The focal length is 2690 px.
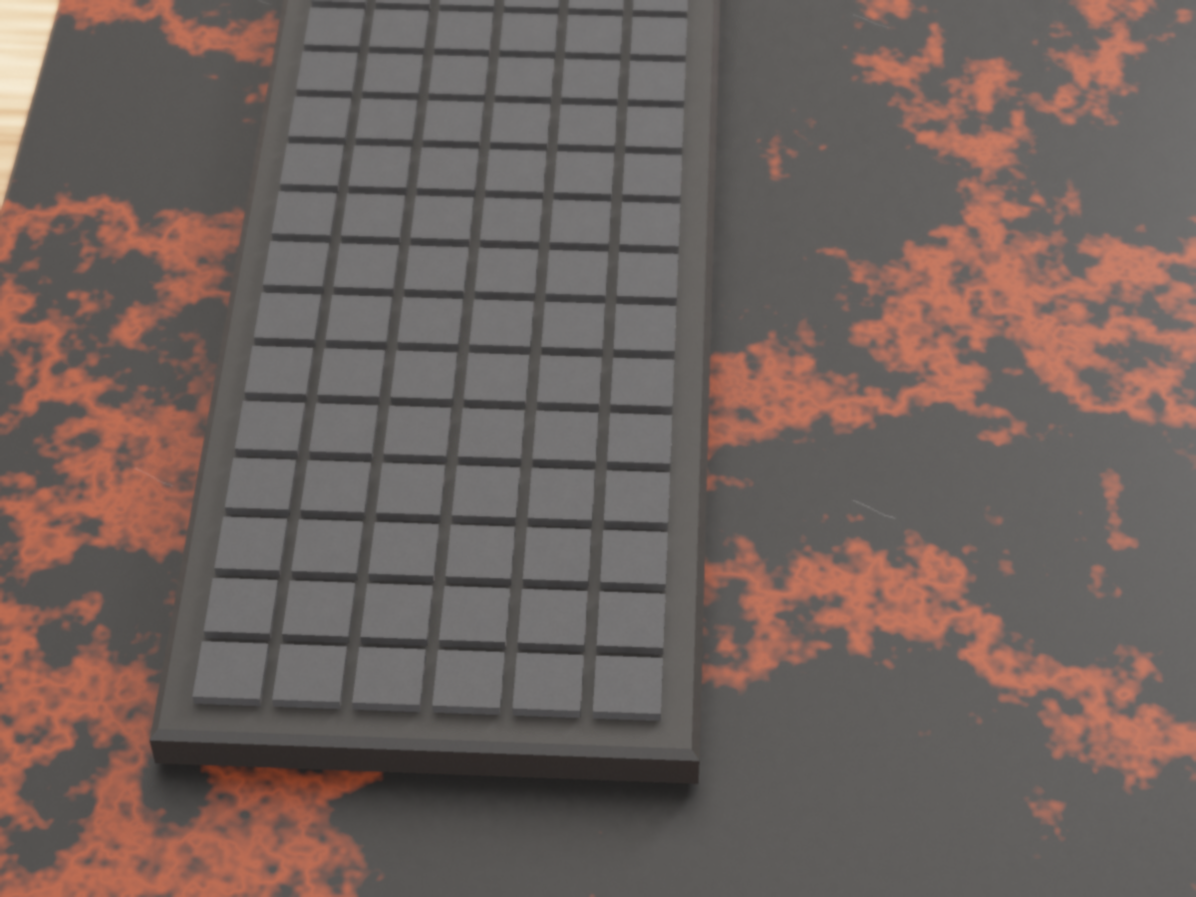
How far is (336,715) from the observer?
63.8 cm

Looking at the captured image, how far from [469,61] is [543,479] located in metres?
0.157

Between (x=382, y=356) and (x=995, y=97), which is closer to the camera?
(x=382, y=356)

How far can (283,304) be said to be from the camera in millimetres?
718

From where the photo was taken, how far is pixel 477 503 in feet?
2.214

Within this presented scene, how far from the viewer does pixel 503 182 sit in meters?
0.746

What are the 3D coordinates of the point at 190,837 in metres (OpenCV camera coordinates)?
(-0.096, 0.092, 0.633)

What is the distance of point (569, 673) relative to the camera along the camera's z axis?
0.642 meters

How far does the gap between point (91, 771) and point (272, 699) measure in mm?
48

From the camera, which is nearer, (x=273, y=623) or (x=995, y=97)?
(x=273, y=623)

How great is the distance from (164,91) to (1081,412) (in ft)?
0.935

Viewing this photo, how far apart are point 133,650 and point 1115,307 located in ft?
0.923

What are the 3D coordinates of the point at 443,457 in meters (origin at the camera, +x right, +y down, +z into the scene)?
(-0.039, 0.002, 0.685)

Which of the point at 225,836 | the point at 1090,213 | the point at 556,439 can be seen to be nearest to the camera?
the point at 225,836

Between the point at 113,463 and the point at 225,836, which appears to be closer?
the point at 225,836

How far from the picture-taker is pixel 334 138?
758mm

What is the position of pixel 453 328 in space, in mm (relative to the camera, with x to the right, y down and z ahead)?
(-38, -32, 712)

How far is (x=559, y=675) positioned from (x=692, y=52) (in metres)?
0.224

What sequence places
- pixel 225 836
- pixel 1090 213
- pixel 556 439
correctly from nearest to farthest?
1. pixel 225 836
2. pixel 556 439
3. pixel 1090 213

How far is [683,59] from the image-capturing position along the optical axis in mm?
780

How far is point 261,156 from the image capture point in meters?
0.757

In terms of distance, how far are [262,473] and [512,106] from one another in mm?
147

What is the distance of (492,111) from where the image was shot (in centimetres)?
76.9
